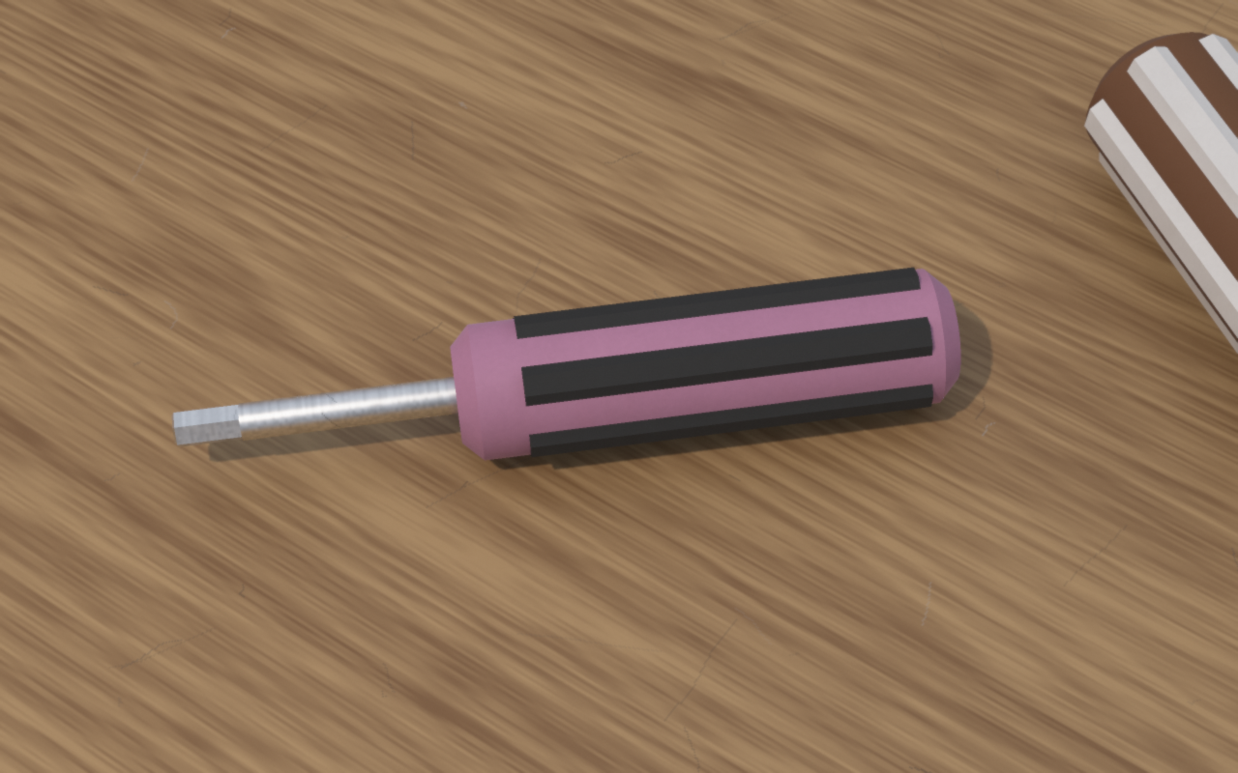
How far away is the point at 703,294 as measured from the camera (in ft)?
1.184

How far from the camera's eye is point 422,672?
347 millimetres

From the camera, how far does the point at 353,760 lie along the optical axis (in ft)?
1.110

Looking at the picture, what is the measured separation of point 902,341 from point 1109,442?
39mm

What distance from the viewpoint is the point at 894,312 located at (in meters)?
0.358

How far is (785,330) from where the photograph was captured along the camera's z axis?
356 mm

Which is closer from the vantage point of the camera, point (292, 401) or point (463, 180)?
point (292, 401)

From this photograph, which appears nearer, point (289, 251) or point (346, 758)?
point (346, 758)

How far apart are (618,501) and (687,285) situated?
0.044m

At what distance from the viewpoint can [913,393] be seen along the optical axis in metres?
0.360

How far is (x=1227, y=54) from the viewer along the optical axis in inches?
15.03

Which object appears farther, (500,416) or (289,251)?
(289,251)

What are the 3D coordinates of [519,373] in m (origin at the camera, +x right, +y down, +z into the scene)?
(-0.015, -0.002, 0.354)

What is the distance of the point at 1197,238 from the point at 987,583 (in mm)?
64

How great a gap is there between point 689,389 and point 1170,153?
0.283 ft

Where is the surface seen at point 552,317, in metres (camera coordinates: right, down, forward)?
(-0.010, -0.010, 0.358)

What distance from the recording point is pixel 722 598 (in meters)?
0.353
